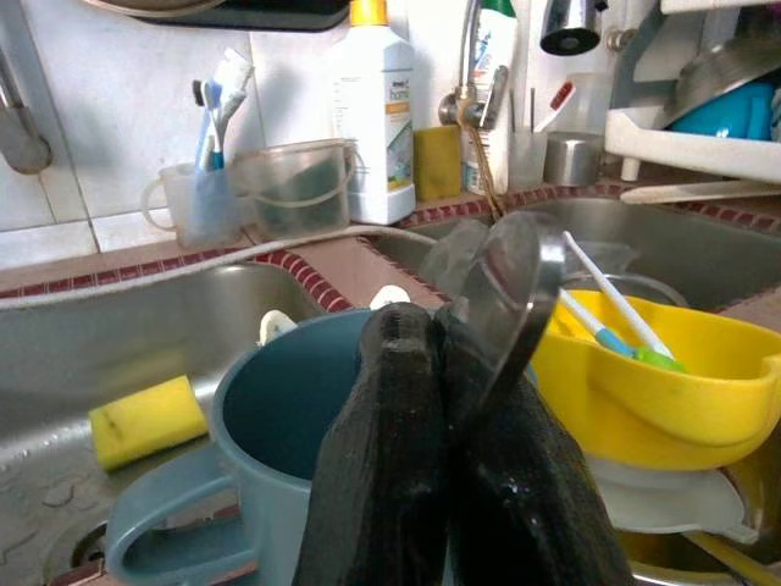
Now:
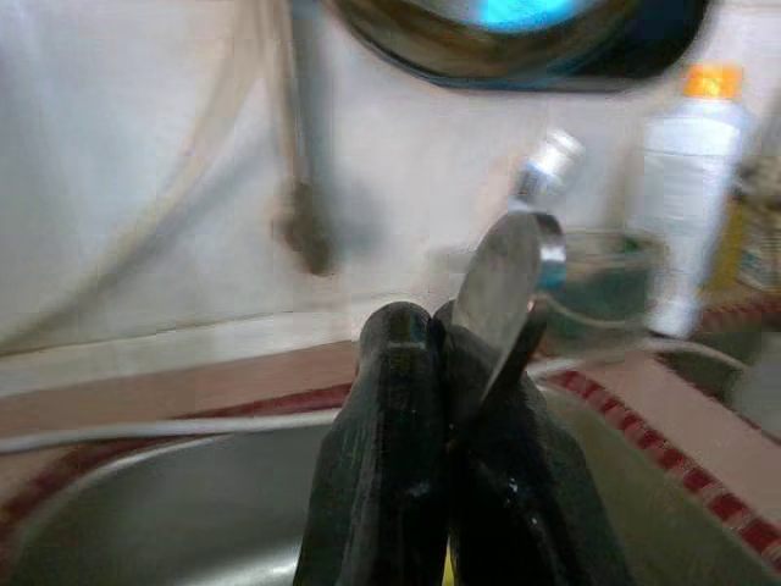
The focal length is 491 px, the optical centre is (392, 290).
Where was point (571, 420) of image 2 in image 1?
[280, 287]
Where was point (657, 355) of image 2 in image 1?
[358, 236]
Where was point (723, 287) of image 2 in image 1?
[447, 194]
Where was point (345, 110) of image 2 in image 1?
[49, 40]
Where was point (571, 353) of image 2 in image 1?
[283, 236]
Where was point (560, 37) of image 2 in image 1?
out of view
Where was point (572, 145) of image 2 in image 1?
[240, 60]
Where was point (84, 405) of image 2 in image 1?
out of view
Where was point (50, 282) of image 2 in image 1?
out of view
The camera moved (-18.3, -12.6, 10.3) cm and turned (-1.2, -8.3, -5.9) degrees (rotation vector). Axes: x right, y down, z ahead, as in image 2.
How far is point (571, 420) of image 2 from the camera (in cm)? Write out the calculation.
Same point in image 1: (280, 287)
Lens distortion: small
Without the rotation = (280, 287) rotated by (1.2, 8.3, 5.9) degrees = (354, 269)
Shift in x = 354 - 571 = -217 px
Pixels from centre = 354 - 392 = -38 px
Depth = (focal length * move right - pixels from centre * move ahead) / shift = (491 * (-18.3) - (-38) * 10.3) / (-217) = (-8985.3 - (-391.4)) / (-217) = -8593.9 / (-217) = 39.6 cm
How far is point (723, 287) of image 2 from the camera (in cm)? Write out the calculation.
Same point in image 1: (447, 194)
Lens distortion: small
Without the rotation = (447, 194) rotated by (1.2, 8.3, 5.9) degrees = (532, 190)
Shift in x = 532 - 723 = -191 px
Pixels from centre = 532 - 392 = 140 px
Depth = (focal length * move right - pixels from centre * move ahead) / shift = (491 * (-18.3) - 140 * 10.3) / (-191) = (-8985.3 - 1442) / (-191) = -10427.3 / (-191) = 54.6 cm
